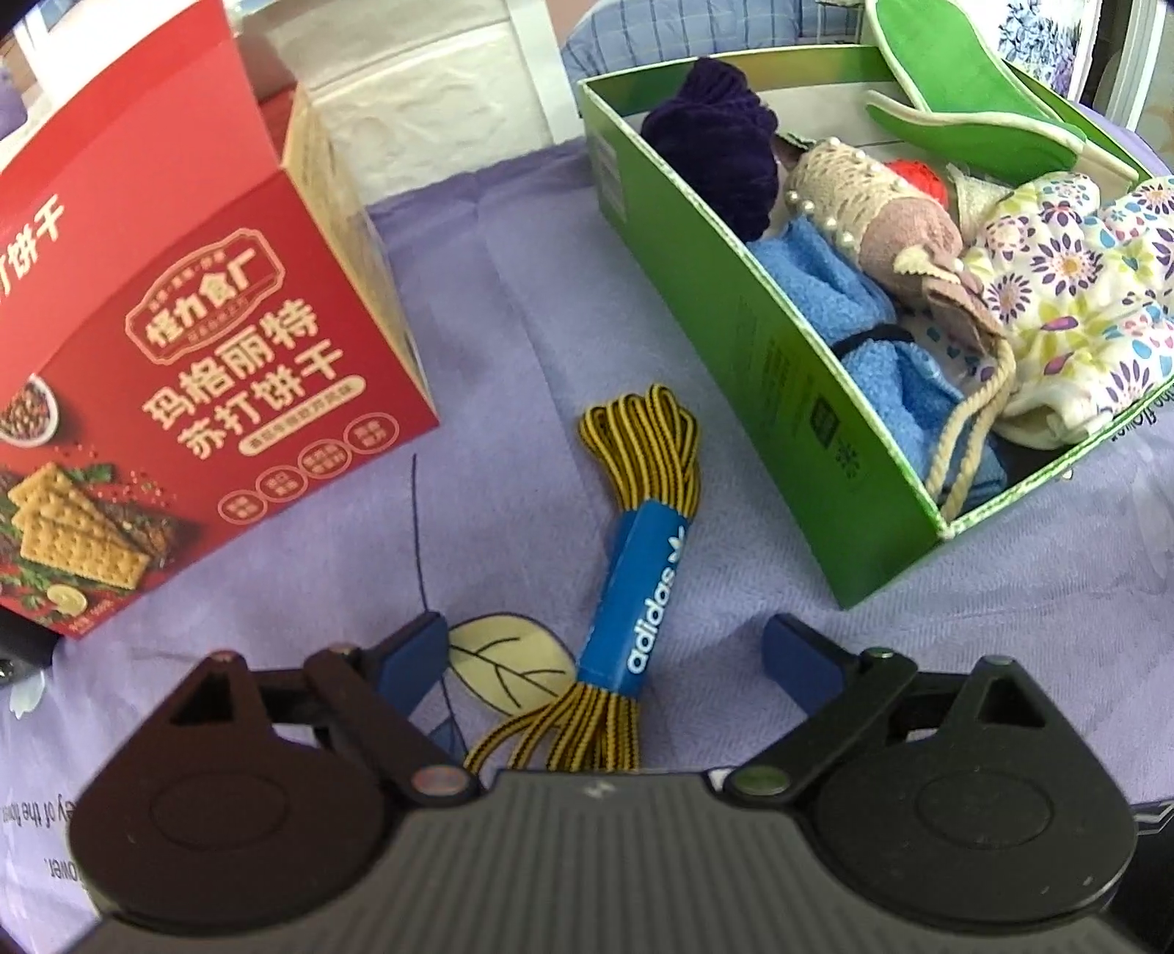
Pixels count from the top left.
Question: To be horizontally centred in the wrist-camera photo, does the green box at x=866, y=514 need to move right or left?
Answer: left

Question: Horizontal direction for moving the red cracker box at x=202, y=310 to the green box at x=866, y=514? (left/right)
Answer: right

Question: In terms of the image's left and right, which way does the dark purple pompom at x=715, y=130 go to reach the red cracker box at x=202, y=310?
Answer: left

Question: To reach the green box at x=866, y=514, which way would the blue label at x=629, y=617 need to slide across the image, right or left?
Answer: right

